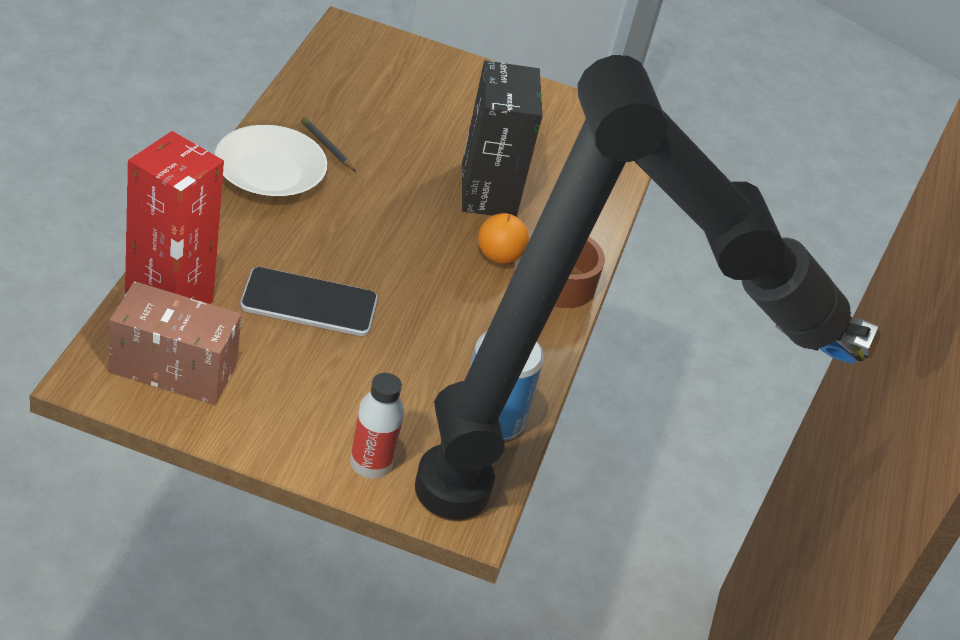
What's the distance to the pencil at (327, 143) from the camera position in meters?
1.96
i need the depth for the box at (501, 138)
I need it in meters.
1.84
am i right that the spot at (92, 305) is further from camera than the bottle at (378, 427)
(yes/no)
yes
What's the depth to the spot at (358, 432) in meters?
1.56
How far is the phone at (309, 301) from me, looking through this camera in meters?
1.75
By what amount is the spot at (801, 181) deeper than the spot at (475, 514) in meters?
2.15
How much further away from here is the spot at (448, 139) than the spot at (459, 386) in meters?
0.51
